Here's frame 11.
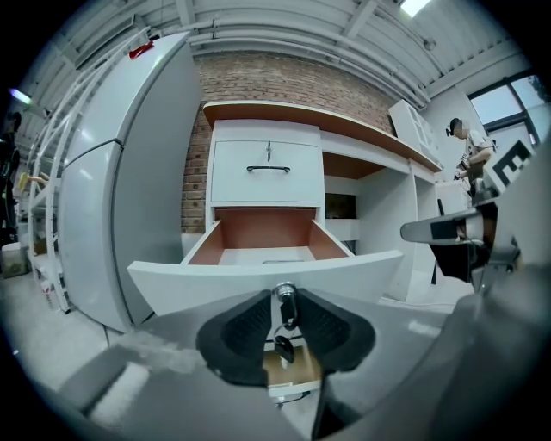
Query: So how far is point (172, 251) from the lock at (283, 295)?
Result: 0.798 m
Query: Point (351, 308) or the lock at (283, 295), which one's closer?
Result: Point (351, 308)
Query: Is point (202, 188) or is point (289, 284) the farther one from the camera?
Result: Point (202, 188)
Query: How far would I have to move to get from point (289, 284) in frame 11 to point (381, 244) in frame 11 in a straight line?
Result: 0.797 m
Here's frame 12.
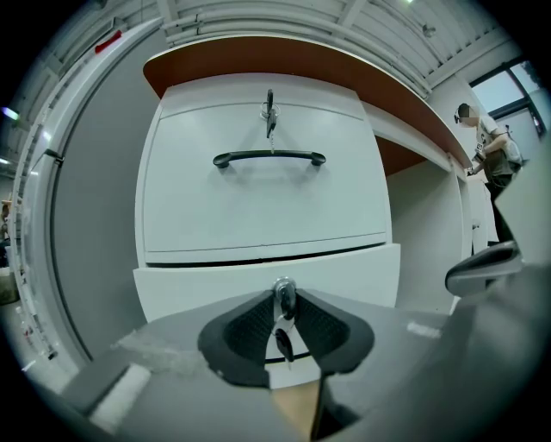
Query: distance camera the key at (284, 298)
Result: 0.101 m
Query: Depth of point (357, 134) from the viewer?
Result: 0.145 m
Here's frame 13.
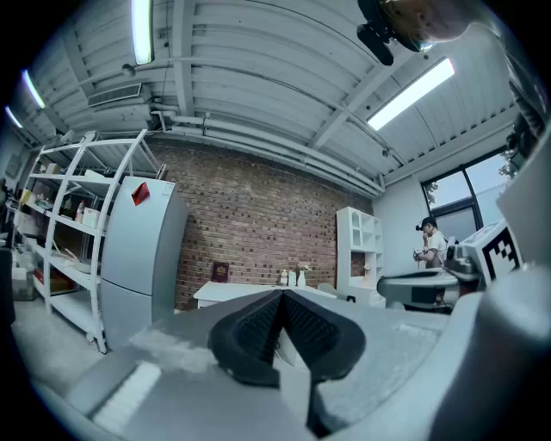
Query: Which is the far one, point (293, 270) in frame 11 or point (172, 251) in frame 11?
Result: Point (172, 251) in frame 11
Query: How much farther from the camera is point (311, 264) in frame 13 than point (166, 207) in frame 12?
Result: 1.668 m
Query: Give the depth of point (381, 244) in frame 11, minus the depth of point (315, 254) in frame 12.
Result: 0.510 m
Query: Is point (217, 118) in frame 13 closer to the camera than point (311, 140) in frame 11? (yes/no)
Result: No
